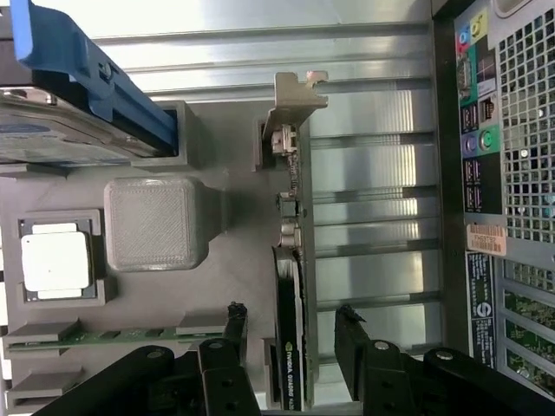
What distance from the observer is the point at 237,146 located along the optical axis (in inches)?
9.46

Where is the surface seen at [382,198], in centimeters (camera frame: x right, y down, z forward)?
(7.8, -1.0, 25.1)

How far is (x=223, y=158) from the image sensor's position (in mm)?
240

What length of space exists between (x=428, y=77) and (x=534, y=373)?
20.7 centimetres

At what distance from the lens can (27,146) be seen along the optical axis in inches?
6.10

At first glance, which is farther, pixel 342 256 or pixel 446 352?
pixel 342 256

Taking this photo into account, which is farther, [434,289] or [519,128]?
[434,289]

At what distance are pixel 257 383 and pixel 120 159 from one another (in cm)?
18.0

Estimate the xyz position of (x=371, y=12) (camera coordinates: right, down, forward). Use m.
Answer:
(0.068, -0.144, 0.244)

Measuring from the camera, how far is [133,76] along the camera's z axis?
0.24 metres

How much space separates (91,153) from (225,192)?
3.47 inches

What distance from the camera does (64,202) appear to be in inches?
9.22

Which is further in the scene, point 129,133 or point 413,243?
point 413,243

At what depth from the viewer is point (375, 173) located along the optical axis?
9.83 inches

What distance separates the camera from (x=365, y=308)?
25.3 cm

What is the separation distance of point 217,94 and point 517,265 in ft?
0.76

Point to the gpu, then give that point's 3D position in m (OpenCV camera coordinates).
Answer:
[289, 347], at (0.006, 0.067, 0.169)

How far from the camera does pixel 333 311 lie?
25.3 centimetres
